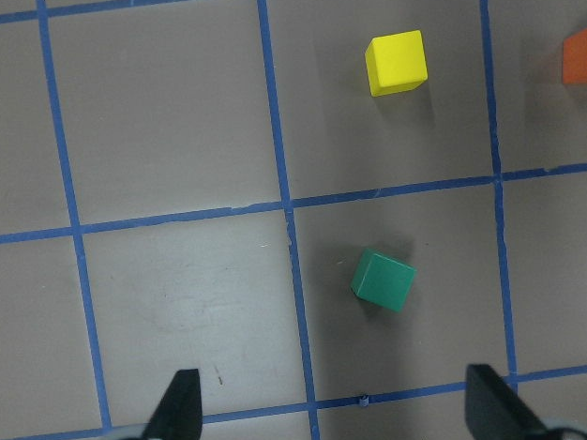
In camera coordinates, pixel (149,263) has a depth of 0.491 m.
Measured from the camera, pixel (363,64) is 0.479 m away.
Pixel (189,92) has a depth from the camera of 0.478 m.
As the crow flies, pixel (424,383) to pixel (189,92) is 0.426 m.
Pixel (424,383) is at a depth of 0.508 m.
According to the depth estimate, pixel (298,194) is 0.489 m from the camera.
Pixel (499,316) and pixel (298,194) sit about 0.273 m from each other.
